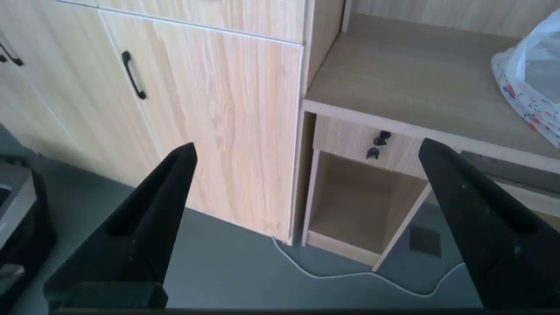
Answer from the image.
How far into the scene is the open cubby at (355, 206), counting from the camera? (Unit: millimeters)
=> Approximately 1069 mm.
how much farther is pixel (67, 43) compared to pixel (178, 48)
(Unit: millimeters)
=> Around 104 mm deeper.
How far into the scene is pixel (526, 274), counting from the camera? (Unit: millimeters)
=> It's about 71 mm away.
How far away from the viewer does pixel (515, 169) sit? (Unit: millimeters)
=> 553 mm.
